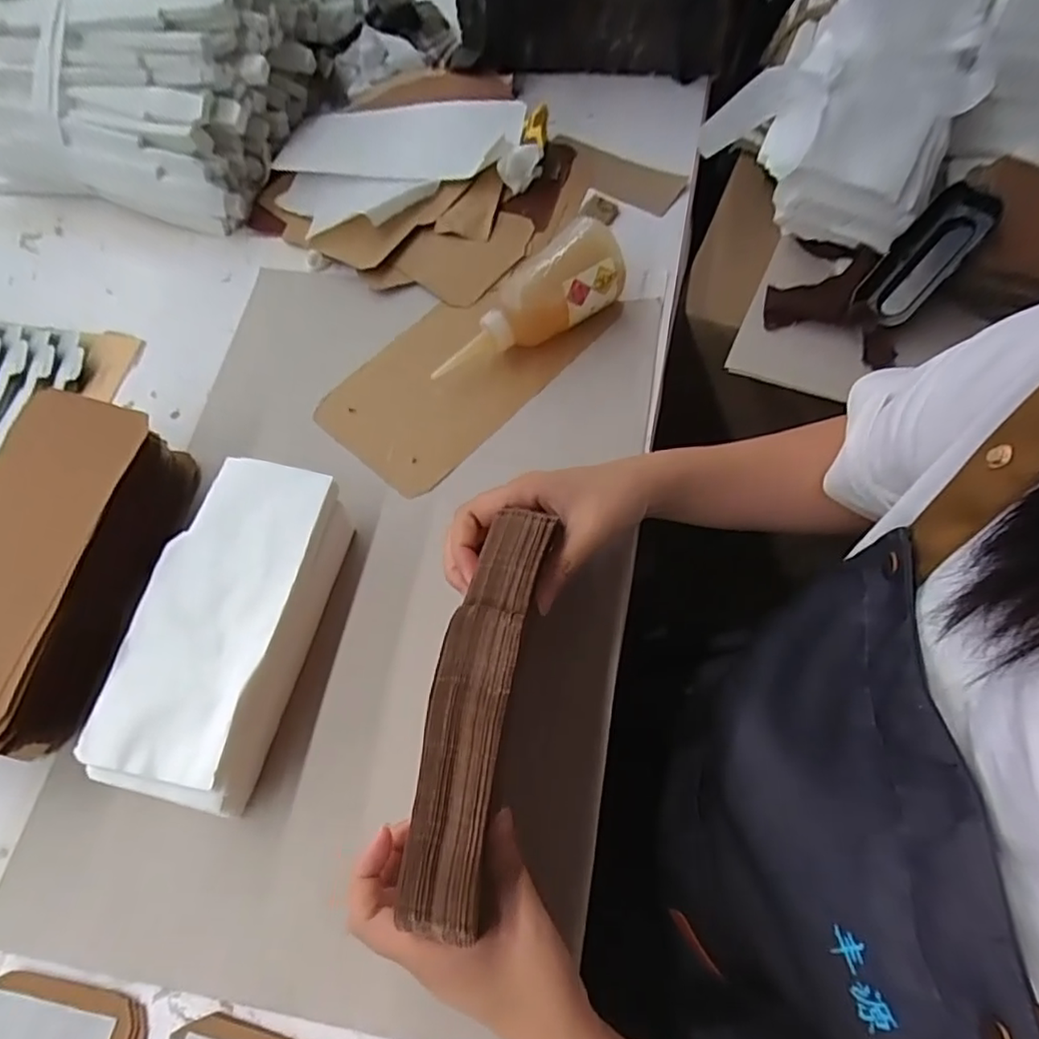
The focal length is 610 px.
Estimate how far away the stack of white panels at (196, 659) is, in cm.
40.7
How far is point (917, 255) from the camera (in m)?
0.49
